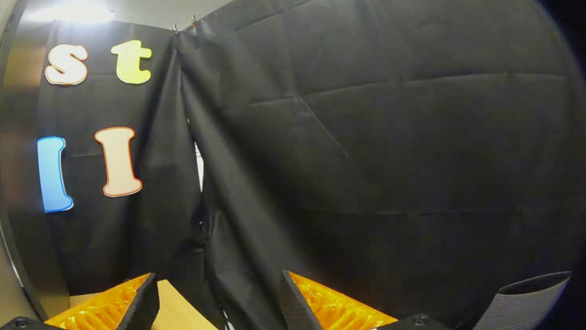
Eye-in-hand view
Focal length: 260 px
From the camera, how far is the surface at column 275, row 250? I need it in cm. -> roughly 79.2 centimeters
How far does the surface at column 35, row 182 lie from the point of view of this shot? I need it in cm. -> roughly 31.8 centimeters
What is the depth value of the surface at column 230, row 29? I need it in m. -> roughly 0.869 meters
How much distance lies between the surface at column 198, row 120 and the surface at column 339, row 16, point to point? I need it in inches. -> roughly 27.4 inches
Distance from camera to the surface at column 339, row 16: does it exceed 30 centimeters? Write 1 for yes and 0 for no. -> 1
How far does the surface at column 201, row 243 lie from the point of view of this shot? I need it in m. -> roughly 0.987 meters
